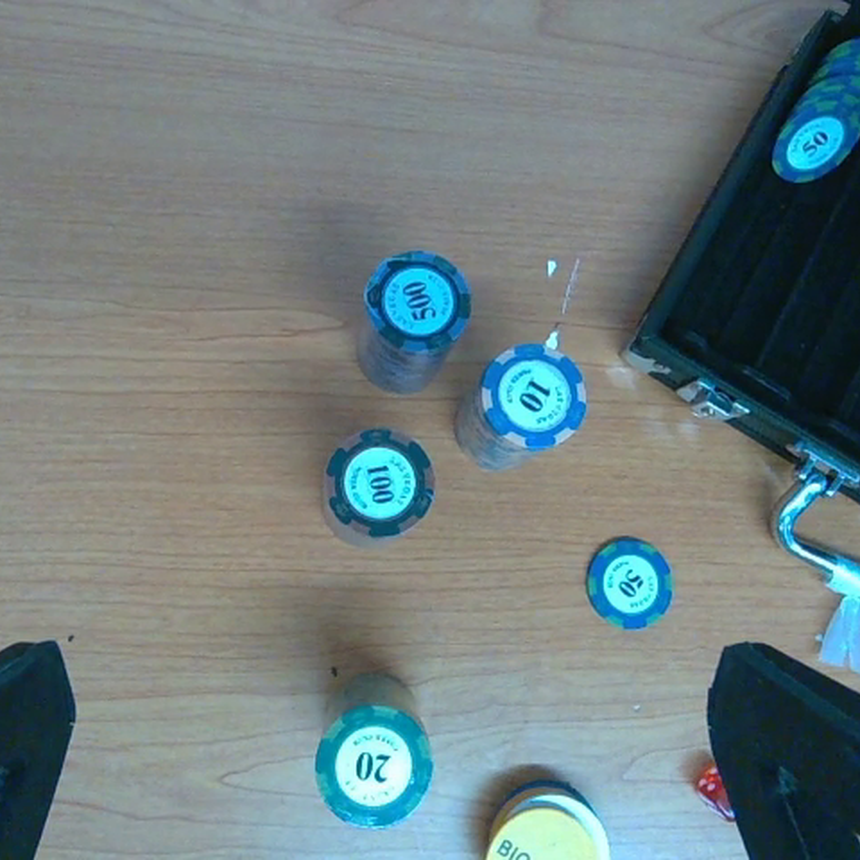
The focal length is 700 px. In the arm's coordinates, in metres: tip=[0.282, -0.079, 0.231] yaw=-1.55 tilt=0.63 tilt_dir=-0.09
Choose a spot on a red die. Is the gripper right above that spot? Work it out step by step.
Red die: at (705, 783)
Going straight down, the gripper lands at: (347, 604)
Offset right in the image ≈ 0.158 m
Offset up in the image ≈ -0.077 m
Image right, in the arm's axes = (cos(yaw), sin(yaw)) = (cos(-1.55), sin(-1.55)) = (0.021, -1.000)
Image up, in the arm's axes = (-sin(yaw), cos(yaw)) = (1.000, 0.021)
Move = offset right * image right + offset up * image up = 0.158 * (0.021, -1.000) + (-0.077) * (1.000, 0.021) = (-0.074, -0.160) m
Target = tip + move = (0.282, -0.079) + (-0.074, -0.160) = (0.208, -0.239) m
Distance to move = sqrt((-0.074)^2 + (-0.160)^2) = 0.176 m
Lined up (within 0.02 m)? 0.176 >= 0.02, so no
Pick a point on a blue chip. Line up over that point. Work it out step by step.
Blue chip: at (629, 572)
Going straight down, the gripper lands at: (347, 604)
Offset right in the image ≈ 0.128 m
Offset up in the image ≈ 0.014 m
Image right, in the arm's axes = (cos(yaw), sin(yaw)) = (cos(-1.55), sin(-1.55)) = (0.021, -1.000)
Image up, in the arm's axes = (-sin(yaw), cos(yaw)) = (1.000, 0.021)
Move = offset right * image right + offset up * image up = 0.128 * (0.021, -1.000) + 0.014 * (1.000, 0.021) = (0.017, -0.128) m
Target = tip + move = (0.282, -0.079) + (0.017, -0.128) = (0.299, -0.207) m
Distance to move = sqrt(0.017^2 + (-0.128)^2) = 0.129 m
Lined up to begin with (within 0.02 m)? 0.129 >= 0.02, so no
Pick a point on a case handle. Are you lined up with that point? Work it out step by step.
Case handle: at (819, 475)
Going straight down, the gripper lands at: (347, 604)
Offset right in the image ≈ 0.209 m
Offset up in the image ≈ 0.057 m
Image right, in the arm's axes = (cos(yaw), sin(yaw)) = (cos(-1.55), sin(-1.55)) = (0.021, -1.000)
Image up, in the arm's axes = (-sin(yaw), cos(yaw)) = (1.000, 0.021)
Move = offset right * image right + offset up * image up = 0.209 * (0.021, -1.000) + 0.057 * (1.000, 0.021) = (0.061, -0.208) m
Target = tip + move = (0.282, -0.079) + (0.061, -0.208) = (0.343, -0.287) m
Distance to move = sqrt(0.061^2 + (-0.208)^2) = 0.217 m
Lined up (within 0.02 m)? 0.217 >= 0.02, so no
